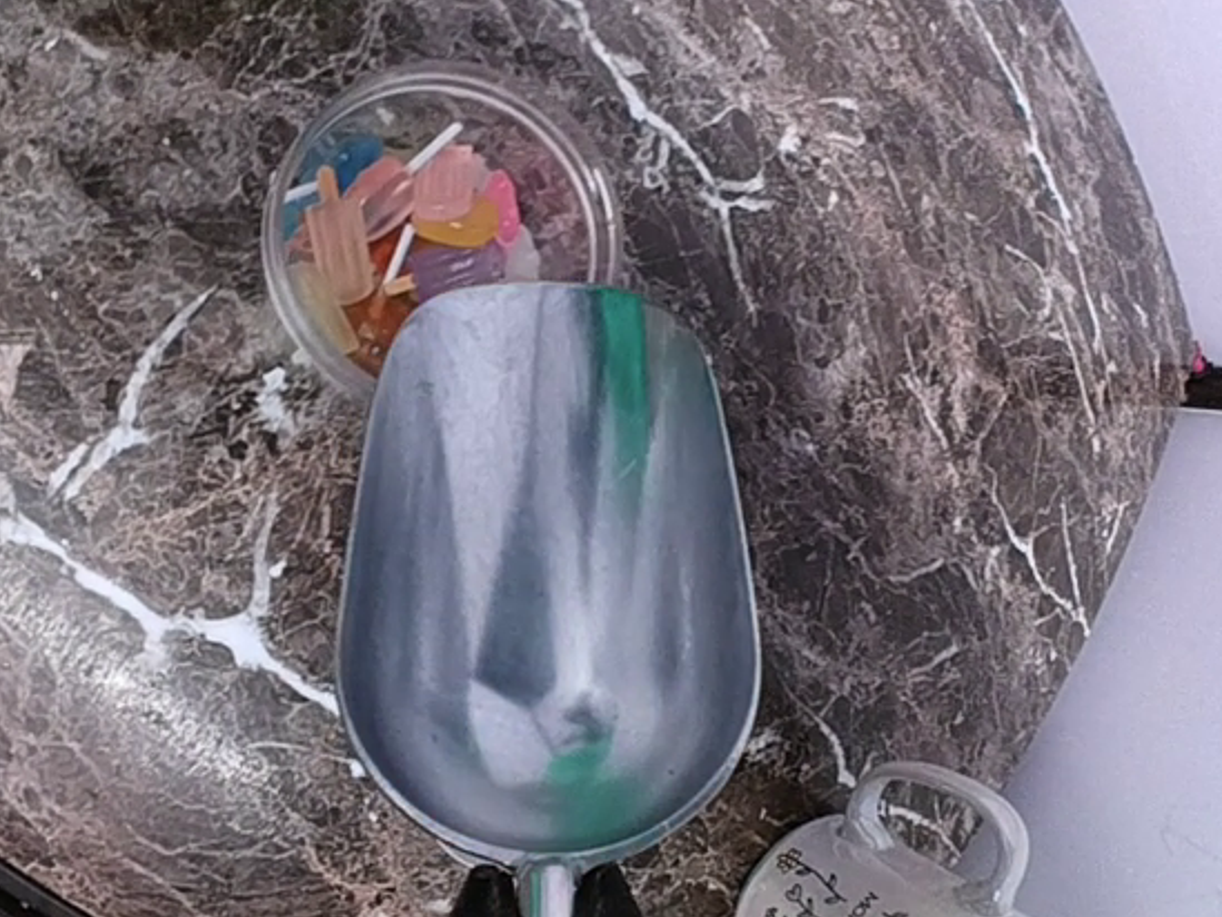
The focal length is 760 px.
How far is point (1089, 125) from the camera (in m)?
0.370
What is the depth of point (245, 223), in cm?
19.5
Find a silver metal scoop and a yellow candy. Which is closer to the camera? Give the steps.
Silver metal scoop: pixel (548, 635), depth ≈ 10.5 cm
Yellow candy: pixel (475, 230), depth ≈ 19.9 cm
Depths: 10.5 < 19.9
Closer to the camera: silver metal scoop
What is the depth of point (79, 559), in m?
0.187
